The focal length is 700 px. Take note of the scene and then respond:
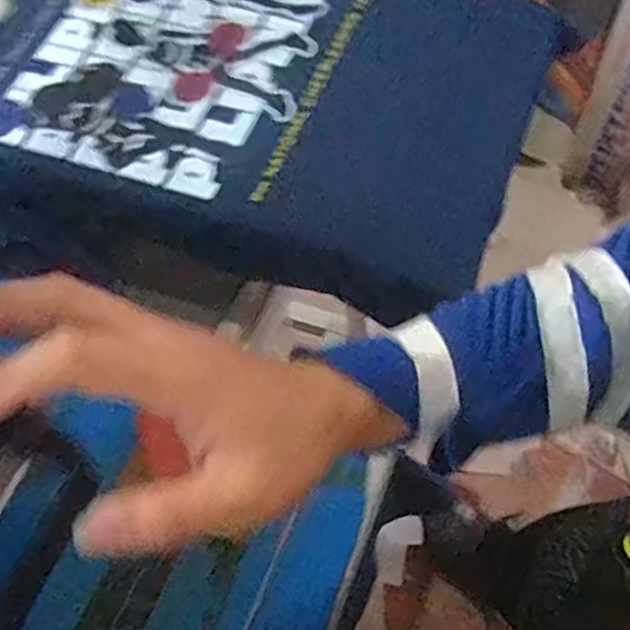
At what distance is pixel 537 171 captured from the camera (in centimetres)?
174.5

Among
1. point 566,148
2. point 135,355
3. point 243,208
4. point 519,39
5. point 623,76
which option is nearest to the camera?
point 135,355

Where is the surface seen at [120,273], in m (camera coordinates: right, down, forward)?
(-0.205, -0.042, 0.771)

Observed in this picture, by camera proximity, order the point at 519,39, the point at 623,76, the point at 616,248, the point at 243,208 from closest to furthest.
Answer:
the point at 616,248
the point at 243,208
the point at 519,39
the point at 623,76

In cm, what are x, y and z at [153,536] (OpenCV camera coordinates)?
(-5.9, 8.1, 25.2)

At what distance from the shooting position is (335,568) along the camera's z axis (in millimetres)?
473

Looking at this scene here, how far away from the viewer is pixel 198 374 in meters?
0.275

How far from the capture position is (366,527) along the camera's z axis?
1.575 feet

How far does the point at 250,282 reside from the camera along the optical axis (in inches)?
29.90

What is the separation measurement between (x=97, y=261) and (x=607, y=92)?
1.222 meters

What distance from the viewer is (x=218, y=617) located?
45.9 centimetres

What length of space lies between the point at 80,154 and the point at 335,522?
48.9 cm

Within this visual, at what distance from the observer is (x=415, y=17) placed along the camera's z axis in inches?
31.73

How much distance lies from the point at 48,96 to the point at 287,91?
26.2cm

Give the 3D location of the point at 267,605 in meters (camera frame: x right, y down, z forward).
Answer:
(-0.032, 0.199, 0.465)

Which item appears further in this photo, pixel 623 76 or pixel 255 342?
pixel 623 76

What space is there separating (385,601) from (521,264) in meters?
0.855

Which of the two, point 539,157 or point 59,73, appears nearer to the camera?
point 59,73

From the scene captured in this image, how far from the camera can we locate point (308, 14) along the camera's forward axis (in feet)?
2.789

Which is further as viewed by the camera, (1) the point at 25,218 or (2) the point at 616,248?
(1) the point at 25,218

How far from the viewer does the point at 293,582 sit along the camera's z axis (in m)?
0.470

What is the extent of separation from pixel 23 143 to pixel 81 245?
0.392 ft

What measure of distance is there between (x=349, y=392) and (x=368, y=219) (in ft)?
1.408
